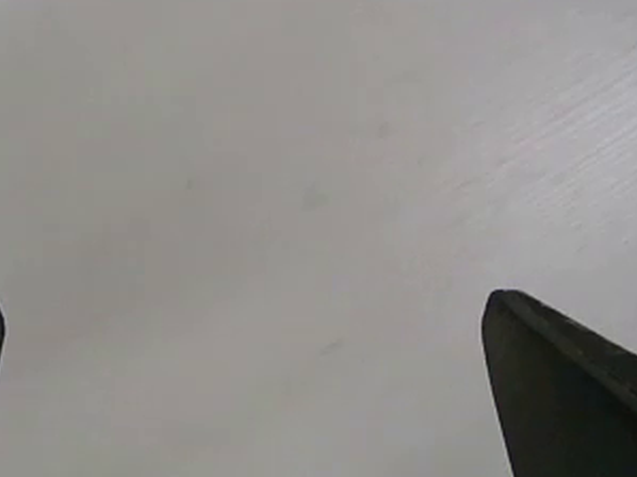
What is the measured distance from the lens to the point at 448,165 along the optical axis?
0.370 metres

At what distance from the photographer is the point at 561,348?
4.58 inches

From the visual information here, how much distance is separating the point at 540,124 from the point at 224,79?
0.481ft

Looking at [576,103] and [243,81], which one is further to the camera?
[243,81]

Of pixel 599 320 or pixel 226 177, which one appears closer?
pixel 599 320

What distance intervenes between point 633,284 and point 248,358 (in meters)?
0.167

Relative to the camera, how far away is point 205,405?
1.238ft

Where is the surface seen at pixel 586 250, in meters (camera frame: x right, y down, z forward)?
(0.112, 0.005, 0.355)

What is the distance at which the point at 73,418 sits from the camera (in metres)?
0.389

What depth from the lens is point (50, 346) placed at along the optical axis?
1.298ft

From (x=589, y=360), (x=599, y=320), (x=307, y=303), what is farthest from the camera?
(x=307, y=303)

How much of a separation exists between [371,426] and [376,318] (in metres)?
0.047

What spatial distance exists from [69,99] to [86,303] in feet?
0.341

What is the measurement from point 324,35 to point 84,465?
231mm

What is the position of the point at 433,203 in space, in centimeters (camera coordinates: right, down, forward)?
(5.0, -1.6, 36.9)

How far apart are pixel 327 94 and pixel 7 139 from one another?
0.547 ft

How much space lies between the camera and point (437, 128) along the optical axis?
373mm

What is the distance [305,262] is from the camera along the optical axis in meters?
0.377

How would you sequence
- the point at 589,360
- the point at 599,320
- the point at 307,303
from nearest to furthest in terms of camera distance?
the point at 589,360, the point at 599,320, the point at 307,303

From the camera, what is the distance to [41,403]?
0.393m

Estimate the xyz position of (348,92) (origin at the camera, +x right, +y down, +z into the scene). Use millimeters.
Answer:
(13, -67, 383)

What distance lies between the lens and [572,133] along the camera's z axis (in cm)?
36.2

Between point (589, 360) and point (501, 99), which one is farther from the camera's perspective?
point (501, 99)
